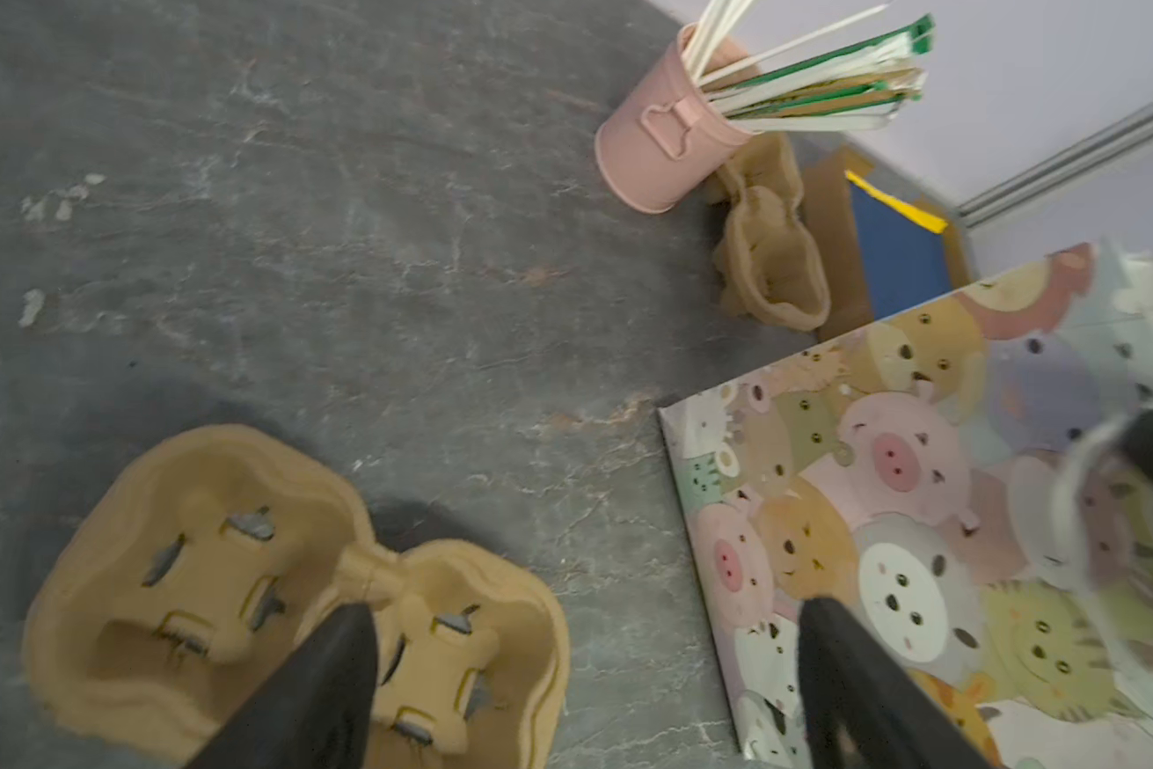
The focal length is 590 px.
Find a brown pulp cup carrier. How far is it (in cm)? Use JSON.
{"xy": [222, 548], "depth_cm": 27.5}
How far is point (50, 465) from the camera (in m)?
0.256
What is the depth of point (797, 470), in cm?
33.2
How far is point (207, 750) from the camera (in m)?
0.064
